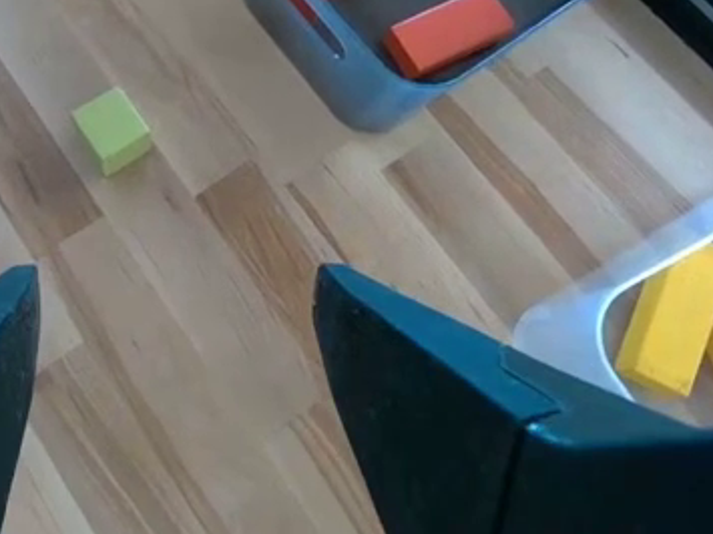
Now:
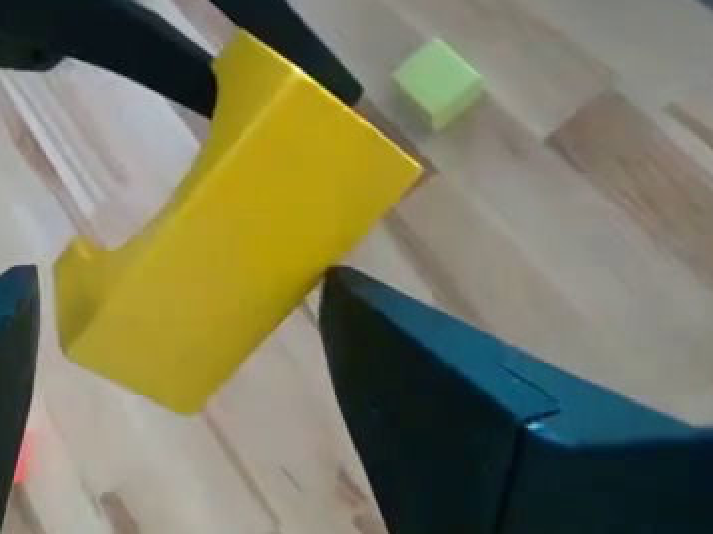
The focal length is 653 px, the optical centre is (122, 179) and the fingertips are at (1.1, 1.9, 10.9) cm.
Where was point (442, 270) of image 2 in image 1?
[96, 316]
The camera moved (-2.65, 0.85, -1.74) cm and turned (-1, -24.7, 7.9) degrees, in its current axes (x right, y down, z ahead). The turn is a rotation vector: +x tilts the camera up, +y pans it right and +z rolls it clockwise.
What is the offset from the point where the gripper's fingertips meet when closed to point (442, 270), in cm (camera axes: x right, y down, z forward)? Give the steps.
Same point in image 1: (96, 316)
Lens distortion: small, but the parallax is too slight for a reliable depth
Depth by eye ≈ 32.7 cm
Right of the camera = (x - centre x) × depth / focal length = (442 - 122) × 32.7 / 653 = 16.0 cm
Down from the camera = (y - centre y) × depth / focal length = (270 - 179) × 32.7 / 653 = 4.6 cm
From the fingertips = (right, down, depth) - fingertips = (16.0, 4.6, 32.7) - (1.1, 1.9, 10.9) = (14.9, 2.7, 21.8) cm
Is that point where the fingertips would close? no
